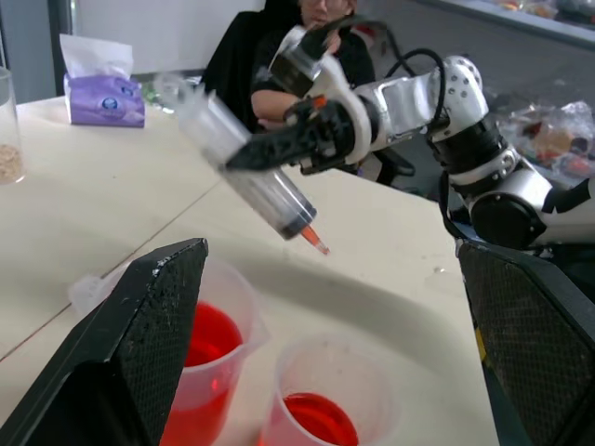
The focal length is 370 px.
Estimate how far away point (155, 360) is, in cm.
6.8
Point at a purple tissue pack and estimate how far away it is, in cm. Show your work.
Pixel: (98, 99)
Edge pixels: (104, 125), (105, 76)
Size in the image = √((105 − 104)² + (125 − 76)²) = 49 px
Actual size ≈ 8.1 cm
Depth = focal length × actual size / size in the image = 370 × 8.1 / 49 = 61.2 cm
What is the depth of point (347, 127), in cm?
29.9
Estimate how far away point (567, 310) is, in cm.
6.2
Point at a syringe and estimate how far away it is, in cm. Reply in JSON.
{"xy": [201, 124], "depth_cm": 26.6}
